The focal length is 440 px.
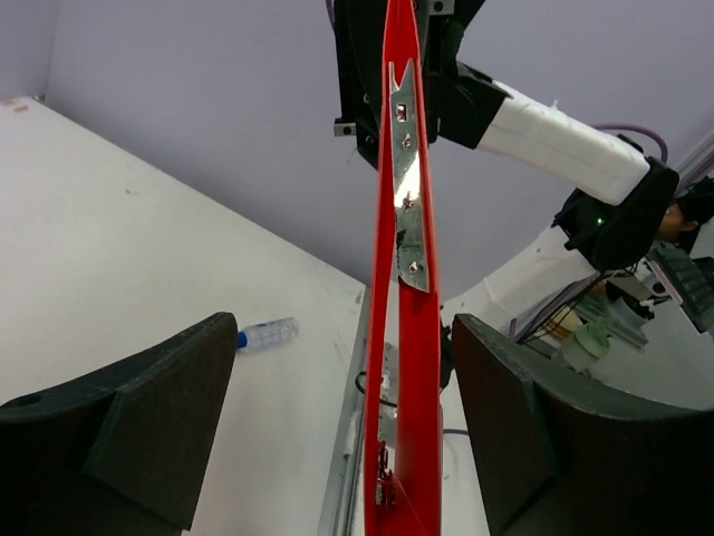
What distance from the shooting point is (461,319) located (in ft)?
0.454

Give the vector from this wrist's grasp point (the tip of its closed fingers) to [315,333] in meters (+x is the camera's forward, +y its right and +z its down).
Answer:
(0.557, -0.067, 0.080)

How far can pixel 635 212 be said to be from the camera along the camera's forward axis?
45.0 centimetres

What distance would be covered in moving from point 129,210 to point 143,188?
7.6 centimetres

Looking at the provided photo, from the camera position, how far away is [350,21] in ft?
0.886

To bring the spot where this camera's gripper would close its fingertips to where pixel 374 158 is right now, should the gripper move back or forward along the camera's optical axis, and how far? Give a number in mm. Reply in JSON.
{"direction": "forward", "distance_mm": 165}

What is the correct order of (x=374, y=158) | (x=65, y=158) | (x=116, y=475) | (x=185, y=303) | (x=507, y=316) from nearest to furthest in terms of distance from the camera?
(x=116, y=475) < (x=374, y=158) < (x=507, y=316) < (x=185, y=303) < (x=65, y=158)

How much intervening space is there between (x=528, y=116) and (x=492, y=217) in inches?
17.72

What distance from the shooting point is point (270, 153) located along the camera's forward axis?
0.818 meters

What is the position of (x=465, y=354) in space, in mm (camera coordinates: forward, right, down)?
(130, 32, 24)

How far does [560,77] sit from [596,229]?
1.125 feet

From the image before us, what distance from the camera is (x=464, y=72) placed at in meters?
0.363

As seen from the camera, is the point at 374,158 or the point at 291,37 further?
the point at 291,37

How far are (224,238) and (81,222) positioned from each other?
216 mm

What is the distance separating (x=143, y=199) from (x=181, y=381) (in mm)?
710

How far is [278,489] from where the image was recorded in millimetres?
487

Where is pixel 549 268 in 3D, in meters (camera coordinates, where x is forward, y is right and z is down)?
(0.513, 0.224, -0.006)

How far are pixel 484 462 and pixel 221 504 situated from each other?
422 millimetres

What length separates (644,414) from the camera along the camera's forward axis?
5.9 centimetres

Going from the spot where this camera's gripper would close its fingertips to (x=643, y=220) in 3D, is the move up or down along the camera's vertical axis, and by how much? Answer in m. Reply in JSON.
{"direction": "up", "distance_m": 0.072}

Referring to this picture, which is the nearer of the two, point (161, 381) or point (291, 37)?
point (161, 381)

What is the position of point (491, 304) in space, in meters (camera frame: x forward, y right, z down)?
(0.552, 0.166, 0.039)

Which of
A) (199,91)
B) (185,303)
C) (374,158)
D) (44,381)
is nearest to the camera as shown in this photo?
(374,158)

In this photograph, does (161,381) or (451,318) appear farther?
(451,318)

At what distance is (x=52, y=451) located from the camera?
0.202ft

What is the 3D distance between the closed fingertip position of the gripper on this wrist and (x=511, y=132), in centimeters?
32.6

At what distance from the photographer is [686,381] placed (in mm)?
1559
